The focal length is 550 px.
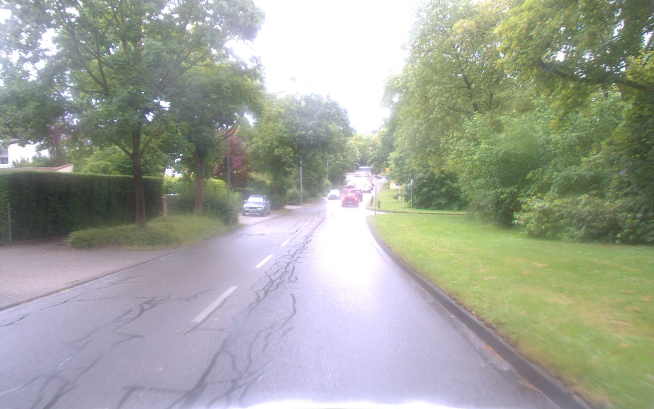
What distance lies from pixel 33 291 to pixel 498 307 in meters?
8.46

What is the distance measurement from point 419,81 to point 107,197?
65.5 feet

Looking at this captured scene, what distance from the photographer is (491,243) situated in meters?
16.4

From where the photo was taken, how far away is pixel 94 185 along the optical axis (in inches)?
924

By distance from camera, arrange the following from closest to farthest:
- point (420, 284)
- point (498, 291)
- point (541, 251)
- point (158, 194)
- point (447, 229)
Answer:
point (498, 291) < point (420, 284) < point (541, 251) < point (447, 229) < point (158, 194)

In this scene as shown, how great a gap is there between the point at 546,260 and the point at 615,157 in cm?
830

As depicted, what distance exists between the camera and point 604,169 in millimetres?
19150

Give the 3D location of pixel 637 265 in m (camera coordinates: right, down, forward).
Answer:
(5.73, 1.15, 10.34)

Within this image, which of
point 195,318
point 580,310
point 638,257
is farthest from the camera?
point 638,257

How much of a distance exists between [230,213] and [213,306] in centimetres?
2052

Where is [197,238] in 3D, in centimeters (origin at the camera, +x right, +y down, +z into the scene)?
(-572, 148, 2324)

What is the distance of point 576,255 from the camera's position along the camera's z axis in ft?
41.1

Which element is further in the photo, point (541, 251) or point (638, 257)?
point (541, 251)

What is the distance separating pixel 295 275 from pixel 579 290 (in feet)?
19.0

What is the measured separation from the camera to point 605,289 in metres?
8.16

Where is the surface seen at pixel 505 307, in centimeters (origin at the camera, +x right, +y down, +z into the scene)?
(223, 131, 708)

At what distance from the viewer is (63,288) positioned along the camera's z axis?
10724mm

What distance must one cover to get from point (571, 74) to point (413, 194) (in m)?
43.0

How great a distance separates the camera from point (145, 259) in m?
16.1

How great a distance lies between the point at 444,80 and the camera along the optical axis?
3440cm

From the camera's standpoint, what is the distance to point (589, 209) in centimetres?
1648

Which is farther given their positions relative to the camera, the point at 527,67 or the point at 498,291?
the point at 527,67

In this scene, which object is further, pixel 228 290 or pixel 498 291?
pixel 228 290
